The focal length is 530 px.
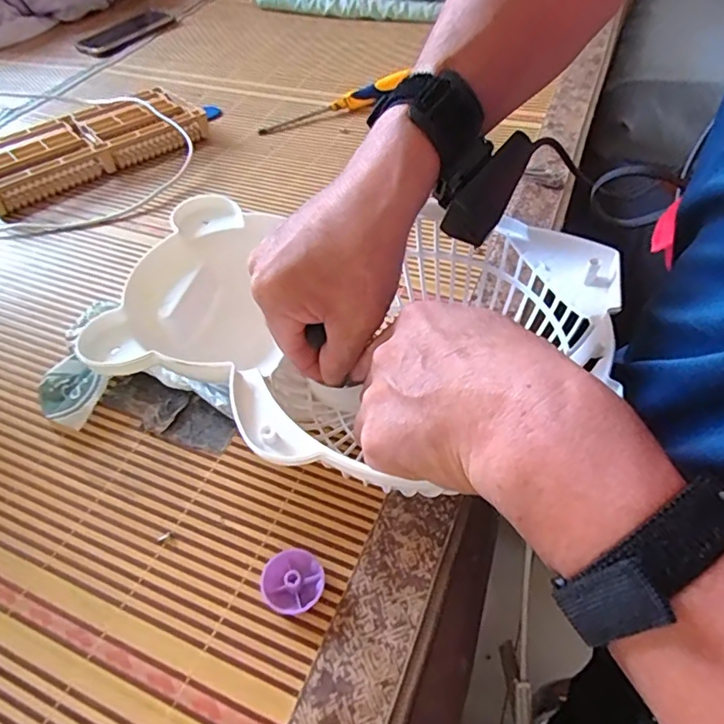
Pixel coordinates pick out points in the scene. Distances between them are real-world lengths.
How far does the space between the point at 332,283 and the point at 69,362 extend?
0.23m

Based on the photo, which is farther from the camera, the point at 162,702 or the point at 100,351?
the point at 100,351

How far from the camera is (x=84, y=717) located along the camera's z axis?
266 mm

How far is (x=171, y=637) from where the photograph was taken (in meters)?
0.29

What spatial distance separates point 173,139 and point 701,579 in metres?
0.67

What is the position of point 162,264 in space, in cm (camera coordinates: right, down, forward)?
(-14.2, -6.9, 37.4)

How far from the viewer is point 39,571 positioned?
316 millimetres

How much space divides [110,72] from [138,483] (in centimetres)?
74.5

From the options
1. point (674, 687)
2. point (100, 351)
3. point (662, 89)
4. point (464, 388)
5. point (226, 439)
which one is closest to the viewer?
point (674, 687)

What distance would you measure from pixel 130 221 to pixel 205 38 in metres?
0.53

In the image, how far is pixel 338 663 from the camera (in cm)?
27.8

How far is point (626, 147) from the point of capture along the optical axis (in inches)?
36.87

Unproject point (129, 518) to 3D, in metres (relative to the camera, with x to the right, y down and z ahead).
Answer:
(-0.150, 0.101, 0.336)

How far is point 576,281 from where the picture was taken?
1.181 feet

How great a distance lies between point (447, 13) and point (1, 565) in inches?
16.64

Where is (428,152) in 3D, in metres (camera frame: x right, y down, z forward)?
(0.036, -0.115, 0.295)

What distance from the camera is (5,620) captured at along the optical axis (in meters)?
0.30

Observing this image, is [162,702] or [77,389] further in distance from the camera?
[77,389]

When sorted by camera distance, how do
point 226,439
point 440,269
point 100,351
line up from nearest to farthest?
1. point 100,351
2. point 226,439
3. point 440,269

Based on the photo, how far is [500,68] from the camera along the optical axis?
0.30 metres

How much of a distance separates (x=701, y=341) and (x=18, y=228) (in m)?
0.60

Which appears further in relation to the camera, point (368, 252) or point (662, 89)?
point (662, 89)

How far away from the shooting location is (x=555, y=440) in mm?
201
